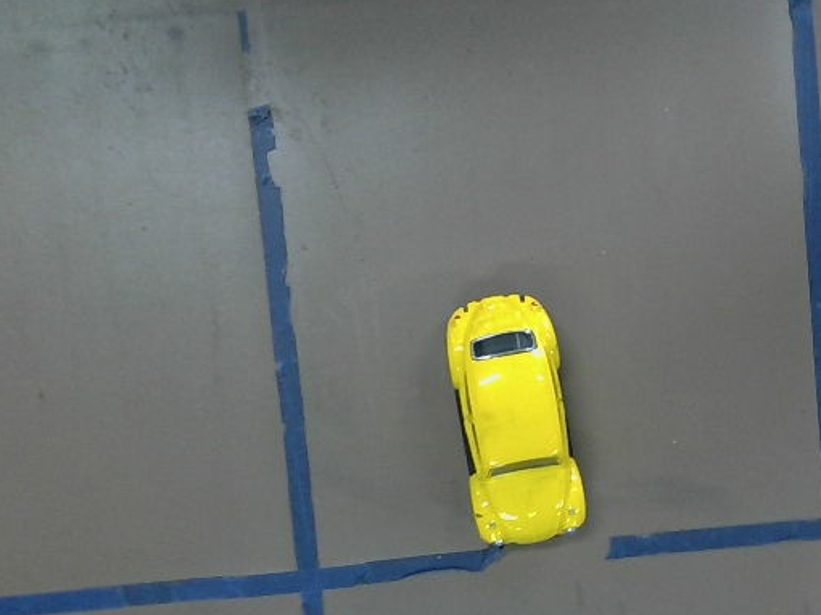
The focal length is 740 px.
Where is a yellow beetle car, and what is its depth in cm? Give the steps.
Position in the image: (503, 345)
Edge pixels: (494, 297), (535, 542)
Span in the image = √((535 - 494)² + (542 - 297)²) = 248 px
Physical span ≈ 10.5 cm
Distance = focal length × physical span / span in the image = 740 × 10.5 / 248 = 31.3 cm
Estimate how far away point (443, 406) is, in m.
0.334
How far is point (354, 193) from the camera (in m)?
0.327
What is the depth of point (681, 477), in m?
0.336
